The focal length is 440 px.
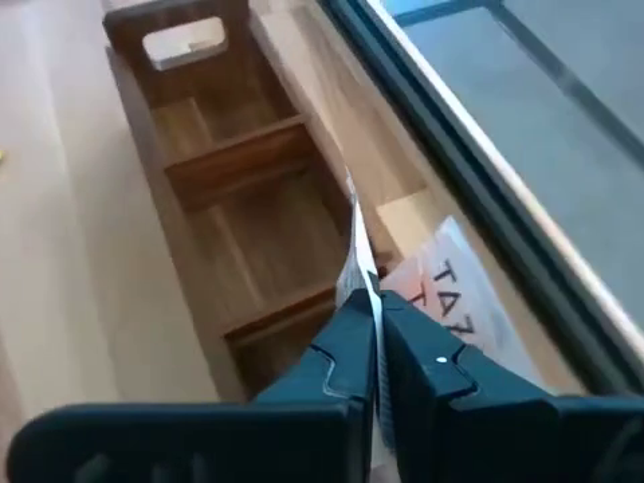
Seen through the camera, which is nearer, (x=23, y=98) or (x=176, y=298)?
(x=176, y=298)

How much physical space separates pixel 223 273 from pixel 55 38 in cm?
21.3

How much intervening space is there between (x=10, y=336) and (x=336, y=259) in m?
0.150

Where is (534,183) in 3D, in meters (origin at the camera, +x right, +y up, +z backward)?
(0.633, 0.174, -1.265)

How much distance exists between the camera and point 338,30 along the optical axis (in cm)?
29.6

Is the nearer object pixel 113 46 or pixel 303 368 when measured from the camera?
pixel 303 368

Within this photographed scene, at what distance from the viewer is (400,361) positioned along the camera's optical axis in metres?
0.082

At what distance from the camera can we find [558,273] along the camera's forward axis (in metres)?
0.199

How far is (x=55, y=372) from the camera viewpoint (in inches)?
7.56

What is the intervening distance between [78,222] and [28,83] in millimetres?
112

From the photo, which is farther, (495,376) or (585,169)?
(585,169)

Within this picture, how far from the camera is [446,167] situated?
238 millimetres

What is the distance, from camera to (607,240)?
1.185 meters

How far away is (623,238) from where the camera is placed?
119.0 cm

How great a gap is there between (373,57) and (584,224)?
3.876ft

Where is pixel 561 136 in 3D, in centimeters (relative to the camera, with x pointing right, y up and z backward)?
(76.7, 33.7, -135.4)

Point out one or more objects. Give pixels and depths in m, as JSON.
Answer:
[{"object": "white sachet", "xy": [444, 307], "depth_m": 0.124}]

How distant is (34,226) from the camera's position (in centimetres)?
22.6
